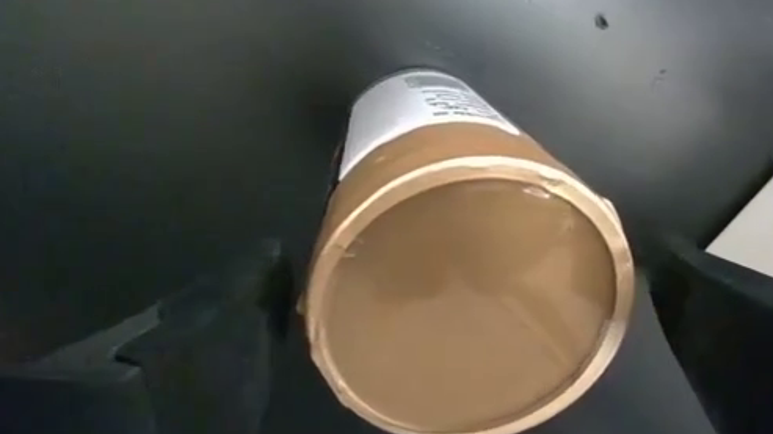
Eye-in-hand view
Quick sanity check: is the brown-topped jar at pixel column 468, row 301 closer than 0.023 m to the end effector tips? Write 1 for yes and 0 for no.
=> 1
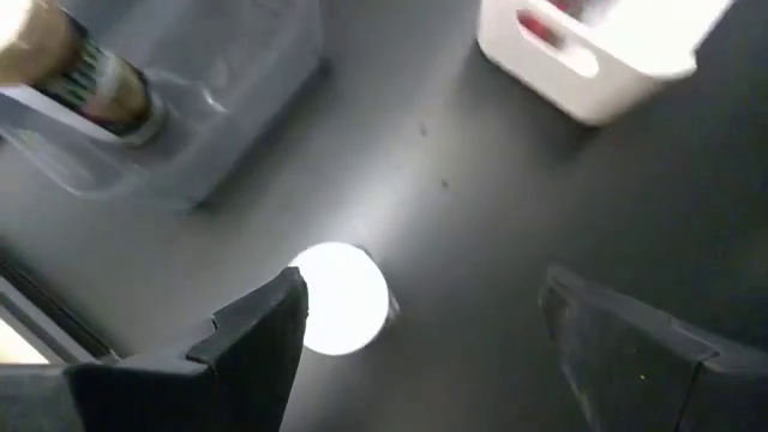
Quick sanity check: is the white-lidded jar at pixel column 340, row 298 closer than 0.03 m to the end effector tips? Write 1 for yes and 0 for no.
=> 0
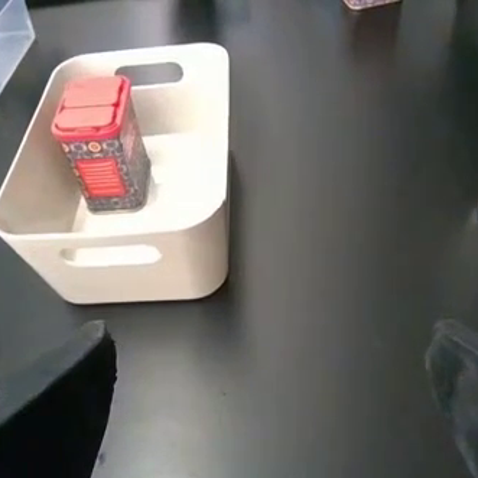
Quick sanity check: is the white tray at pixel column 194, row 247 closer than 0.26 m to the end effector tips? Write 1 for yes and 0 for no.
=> 1
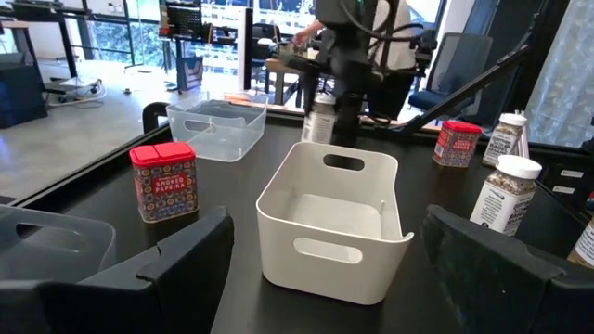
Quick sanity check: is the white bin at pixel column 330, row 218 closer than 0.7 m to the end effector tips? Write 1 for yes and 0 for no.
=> 1
